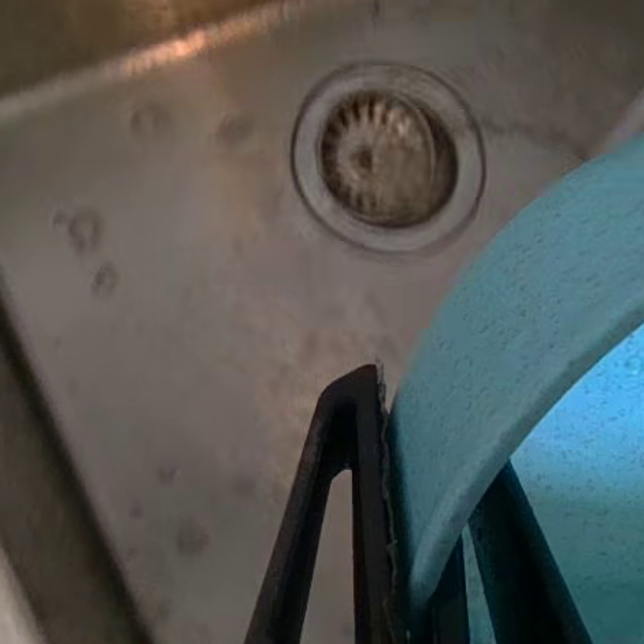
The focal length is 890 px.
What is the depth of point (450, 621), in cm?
8.8
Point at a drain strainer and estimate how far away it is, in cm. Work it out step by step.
Position in the image: (387, 144)
Opposite edges: (293, 158), (481, 158)
Span in pixels = 481 - 293 = 188 px
True span ≈ 11.3 cm
Distance from the camera = focal length * true span / span in pixels = 890 * 11.3 / 188 = 53.5 cm
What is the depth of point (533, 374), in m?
0.082
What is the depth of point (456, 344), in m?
0.103
